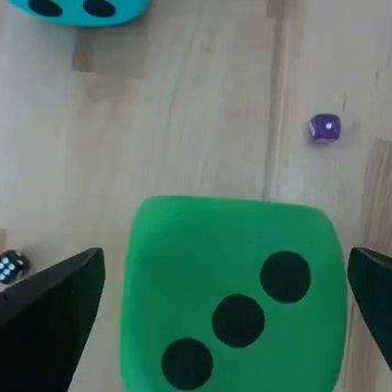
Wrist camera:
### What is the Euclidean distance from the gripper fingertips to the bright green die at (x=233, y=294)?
approximately 1.3 centimeters

